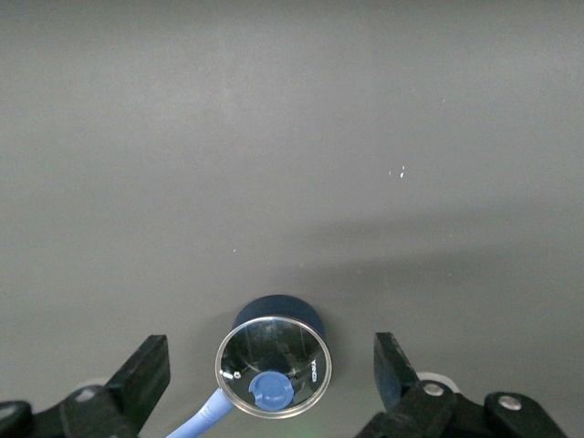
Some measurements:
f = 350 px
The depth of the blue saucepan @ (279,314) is 51.6 cm.
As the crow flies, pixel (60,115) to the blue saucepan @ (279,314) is 44.2 cm.
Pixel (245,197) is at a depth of 55.1 cm.
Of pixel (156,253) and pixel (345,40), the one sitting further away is pixel (156,253).
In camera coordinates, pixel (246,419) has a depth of 64.7 cm.
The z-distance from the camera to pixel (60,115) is 52.5 cm.
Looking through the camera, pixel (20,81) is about 51.5 cm away.
